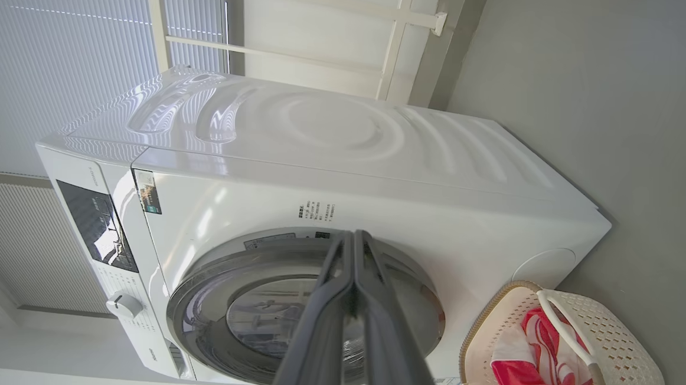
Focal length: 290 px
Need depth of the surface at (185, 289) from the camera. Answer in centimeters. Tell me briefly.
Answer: Depth: 40.5 centimeters.
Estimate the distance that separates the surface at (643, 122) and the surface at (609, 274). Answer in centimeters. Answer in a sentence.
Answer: It comes to 25.0 centimeters.
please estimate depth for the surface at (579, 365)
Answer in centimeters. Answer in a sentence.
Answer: The camera is 39.4 centimeters from the surface at (579, 365).
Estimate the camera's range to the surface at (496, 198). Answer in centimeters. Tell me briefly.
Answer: 45.5 centimeters from the camera.
